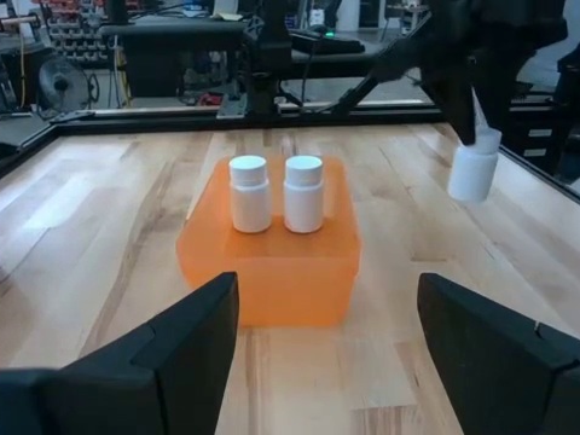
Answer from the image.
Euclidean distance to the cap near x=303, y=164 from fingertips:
275 mm
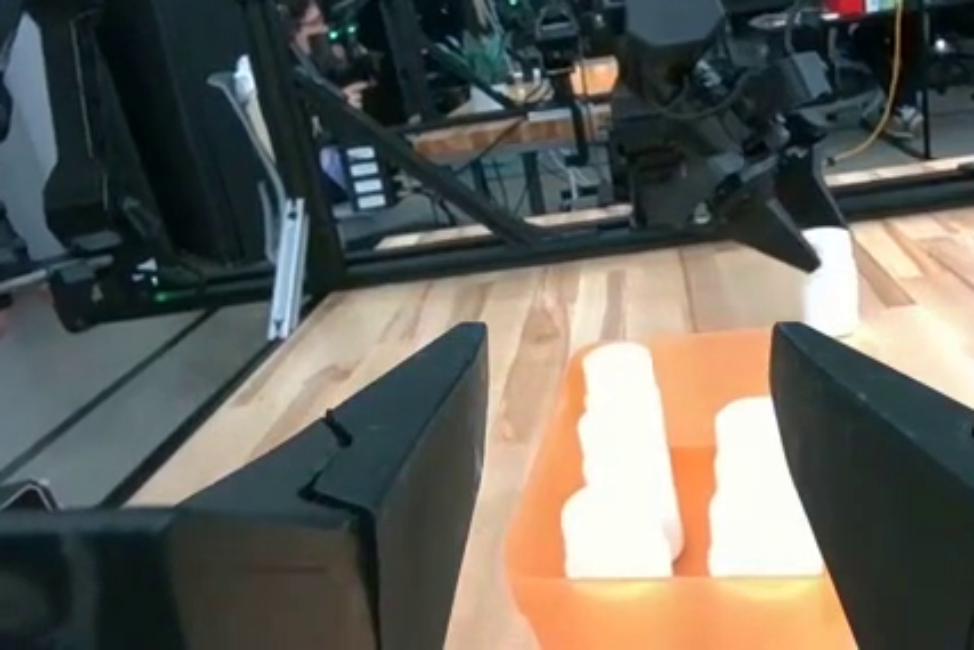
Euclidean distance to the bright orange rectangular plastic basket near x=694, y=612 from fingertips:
175 mm
